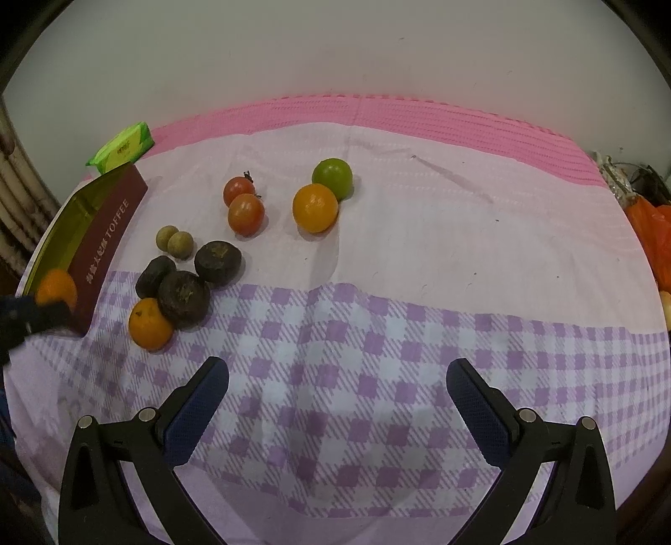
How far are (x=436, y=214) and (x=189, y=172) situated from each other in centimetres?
30.4

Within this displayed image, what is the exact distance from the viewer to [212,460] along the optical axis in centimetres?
12.1

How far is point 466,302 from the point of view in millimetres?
167

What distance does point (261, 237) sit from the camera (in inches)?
8.19

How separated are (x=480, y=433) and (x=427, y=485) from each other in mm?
76

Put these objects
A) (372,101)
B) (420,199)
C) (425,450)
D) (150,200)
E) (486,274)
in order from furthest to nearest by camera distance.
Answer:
(372,101) → (150,200) → (420,199) → (486,274) → (425,450)

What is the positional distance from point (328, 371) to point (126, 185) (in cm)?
33.3

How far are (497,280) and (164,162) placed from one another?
18.36 inches

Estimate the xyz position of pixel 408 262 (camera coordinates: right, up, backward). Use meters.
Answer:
(0.053, 0.016, -0.185)

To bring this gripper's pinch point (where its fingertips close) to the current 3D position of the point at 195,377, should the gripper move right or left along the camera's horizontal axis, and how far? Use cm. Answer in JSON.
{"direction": "left", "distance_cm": 5.5}

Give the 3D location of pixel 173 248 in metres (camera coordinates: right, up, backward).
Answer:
(-0.139, 0.031, -0.189)

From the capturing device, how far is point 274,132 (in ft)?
1.01

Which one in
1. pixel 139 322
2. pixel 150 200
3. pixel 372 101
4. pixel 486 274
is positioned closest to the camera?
pixel 139 322

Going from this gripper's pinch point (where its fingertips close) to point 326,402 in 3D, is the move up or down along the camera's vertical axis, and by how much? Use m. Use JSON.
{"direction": "down", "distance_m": 0.025}

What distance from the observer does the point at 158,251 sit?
0.695ft

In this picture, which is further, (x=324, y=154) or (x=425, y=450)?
(x=324, y=154)

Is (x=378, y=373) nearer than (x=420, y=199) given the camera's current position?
Yes

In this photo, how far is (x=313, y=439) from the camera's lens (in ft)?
0.38

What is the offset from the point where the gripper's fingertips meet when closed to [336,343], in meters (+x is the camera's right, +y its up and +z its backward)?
(-0.001, 0.003, -0.015)

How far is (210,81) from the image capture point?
34.7 cm

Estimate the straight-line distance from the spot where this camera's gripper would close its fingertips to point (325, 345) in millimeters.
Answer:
17

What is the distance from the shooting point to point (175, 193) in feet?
0.85

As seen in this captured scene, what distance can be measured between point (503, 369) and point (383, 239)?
13.1 cm

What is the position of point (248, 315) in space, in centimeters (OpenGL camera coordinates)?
(-6.1, -2.2, -17.2)

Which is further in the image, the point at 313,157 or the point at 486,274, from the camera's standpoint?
the point at 313,157

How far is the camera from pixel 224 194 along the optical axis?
0.694 ft

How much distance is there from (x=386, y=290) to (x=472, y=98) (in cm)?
42.0
